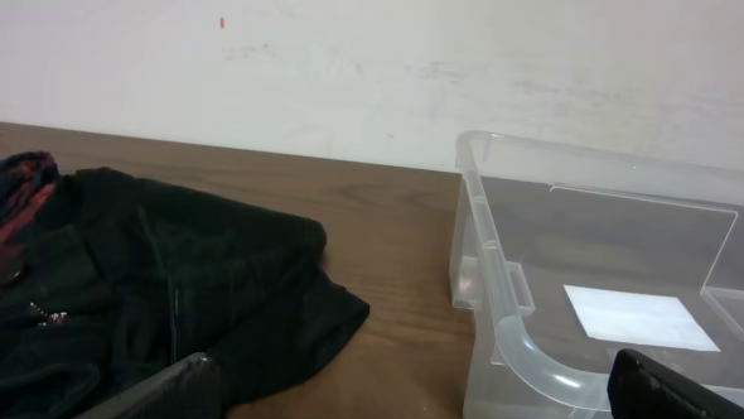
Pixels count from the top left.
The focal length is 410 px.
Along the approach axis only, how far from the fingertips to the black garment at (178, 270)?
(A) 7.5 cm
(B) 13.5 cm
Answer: B
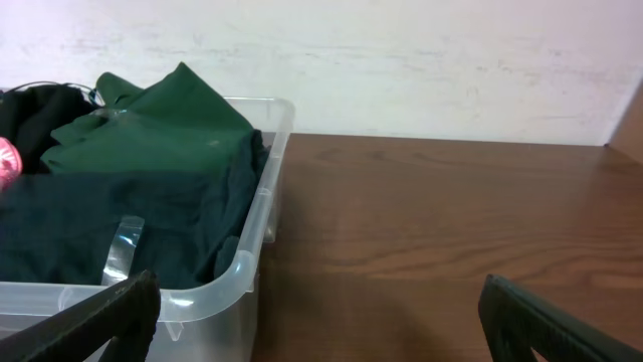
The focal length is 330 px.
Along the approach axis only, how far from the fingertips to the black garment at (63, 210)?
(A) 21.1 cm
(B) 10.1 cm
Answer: B
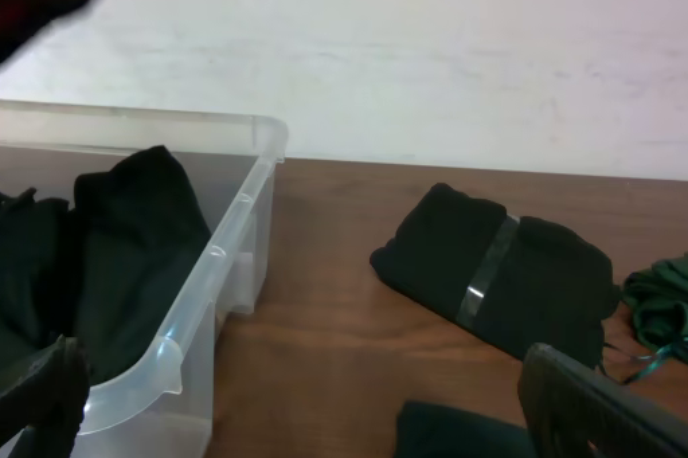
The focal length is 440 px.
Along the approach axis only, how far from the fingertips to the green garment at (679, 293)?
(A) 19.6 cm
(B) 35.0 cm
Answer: A
